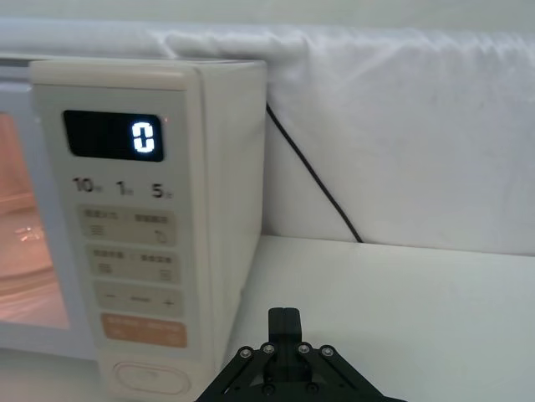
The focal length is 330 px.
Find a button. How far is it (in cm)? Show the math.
Position in the image: (150, 377)
Edge pixels: (114, 373), (191, 384)
Apparent span = sqrt((191 - 114)**2 + (384 - 373)**2) = 78 px
Real span ~ 5.8 cm
Distance = focal length * real span / apparent span = 330 * 5.8 / 78 = 24.5 cm
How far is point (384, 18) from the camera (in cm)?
46.2
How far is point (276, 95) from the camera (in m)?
0.432
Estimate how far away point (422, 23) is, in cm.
45.0
